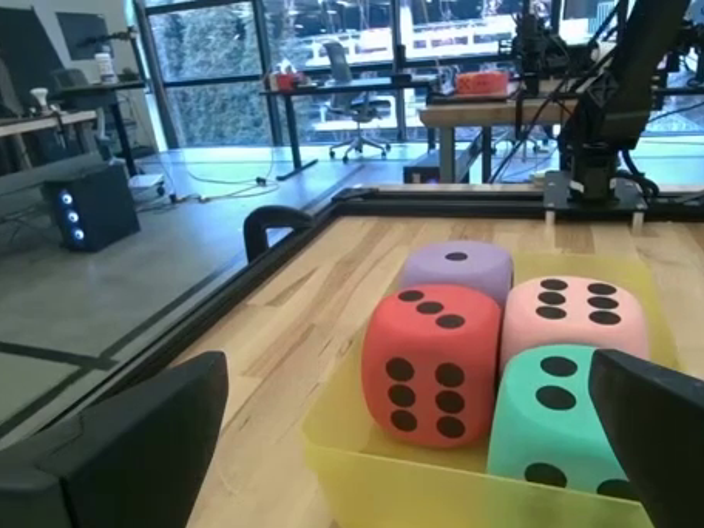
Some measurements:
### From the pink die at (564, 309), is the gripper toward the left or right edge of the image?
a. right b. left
b

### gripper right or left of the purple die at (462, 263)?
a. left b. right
a

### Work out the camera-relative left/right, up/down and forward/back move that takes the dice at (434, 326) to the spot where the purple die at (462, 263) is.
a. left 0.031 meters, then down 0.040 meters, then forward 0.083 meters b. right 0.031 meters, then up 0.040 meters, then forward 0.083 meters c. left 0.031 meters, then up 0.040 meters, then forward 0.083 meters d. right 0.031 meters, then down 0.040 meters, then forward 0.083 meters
b

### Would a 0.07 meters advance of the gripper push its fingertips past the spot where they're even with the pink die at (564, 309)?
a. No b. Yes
a

